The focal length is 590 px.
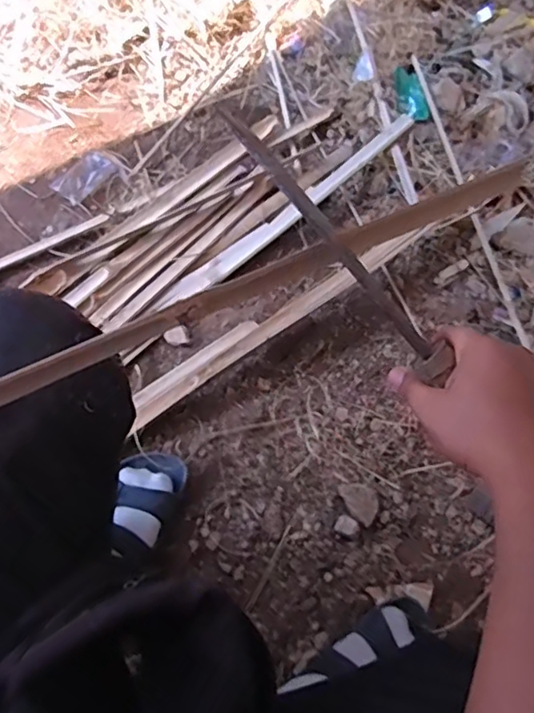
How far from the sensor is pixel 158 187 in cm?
100.5

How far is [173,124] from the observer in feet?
3.573

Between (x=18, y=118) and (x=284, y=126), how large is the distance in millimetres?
494

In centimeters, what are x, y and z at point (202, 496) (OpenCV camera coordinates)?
(-8.6, 18.9, 80.1)

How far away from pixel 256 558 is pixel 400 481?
22.5cm

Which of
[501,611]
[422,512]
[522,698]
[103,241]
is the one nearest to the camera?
[522,698]

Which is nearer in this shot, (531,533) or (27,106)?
(531,533)

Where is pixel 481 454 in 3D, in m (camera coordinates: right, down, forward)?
(0.130, 0.059, 0.352)

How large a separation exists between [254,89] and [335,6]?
243mm

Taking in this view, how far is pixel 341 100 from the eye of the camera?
3.518 feet

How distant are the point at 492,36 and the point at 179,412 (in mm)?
937

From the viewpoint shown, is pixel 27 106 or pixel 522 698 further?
pixel 27 106

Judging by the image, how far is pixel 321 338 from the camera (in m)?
0.901

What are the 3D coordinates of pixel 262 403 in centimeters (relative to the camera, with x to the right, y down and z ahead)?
(-0.6, 6.8, 85.6)

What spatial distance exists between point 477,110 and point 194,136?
1.675 feet

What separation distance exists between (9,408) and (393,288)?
672 millimetres

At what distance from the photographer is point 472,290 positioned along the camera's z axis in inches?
36.87

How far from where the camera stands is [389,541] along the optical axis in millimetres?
782

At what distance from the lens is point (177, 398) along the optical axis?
2.706ft

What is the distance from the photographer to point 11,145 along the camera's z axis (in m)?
1.046

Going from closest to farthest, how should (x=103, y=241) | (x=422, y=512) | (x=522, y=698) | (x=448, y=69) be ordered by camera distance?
(x=522, y=698) → (x=422, y=512) → (x=103, y=241) → (x=448, y=69)

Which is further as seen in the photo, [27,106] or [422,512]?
[27,106]

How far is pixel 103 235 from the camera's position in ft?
3.186
